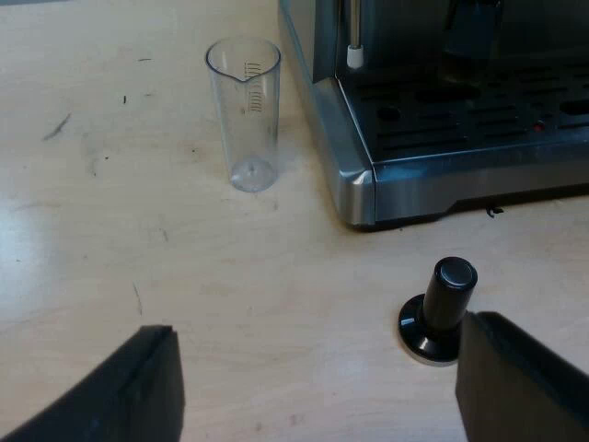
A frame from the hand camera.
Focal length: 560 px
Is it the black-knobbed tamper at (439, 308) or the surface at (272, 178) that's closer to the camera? black-knobbed tamper at (439, 308)
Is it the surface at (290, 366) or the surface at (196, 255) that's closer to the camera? surface at (290, 366)
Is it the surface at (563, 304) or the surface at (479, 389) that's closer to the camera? surface at (479, 389)
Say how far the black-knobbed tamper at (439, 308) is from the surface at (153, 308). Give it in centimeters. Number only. 19.0
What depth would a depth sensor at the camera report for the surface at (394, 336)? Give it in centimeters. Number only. 37.2
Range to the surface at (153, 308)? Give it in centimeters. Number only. 38.2
